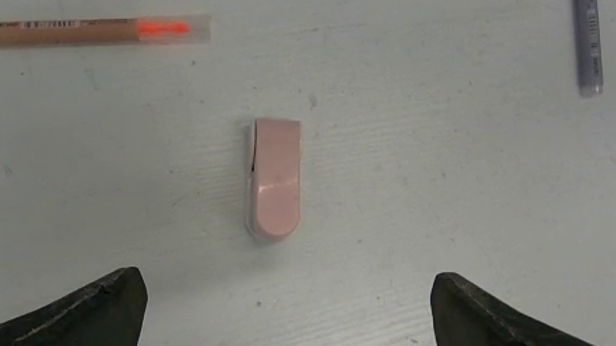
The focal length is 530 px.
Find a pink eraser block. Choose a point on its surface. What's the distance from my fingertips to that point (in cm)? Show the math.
Where the fingertips would meet: pixel (285, 282), depth ≈ 14.9 cm
Pink eraser block: pixel (275, 183), depth ≈ 26.1 cm
Forward = object depth - fingertip depth = 26.1 - 14.9 = 11.2 cm
Right of the fingertips ≈ -0.9 cm
Down from the fingertips ≈ -3.6 cm
Distance = √(forward² + right² + down²) = √(11.2² + (-0.9)² + (-3.6)²) = 11.8 cm
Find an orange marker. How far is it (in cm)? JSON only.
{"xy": [167, 30], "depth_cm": 28.5}
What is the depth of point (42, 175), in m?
0.278
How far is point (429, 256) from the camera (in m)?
0.314
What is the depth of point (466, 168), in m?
0.318
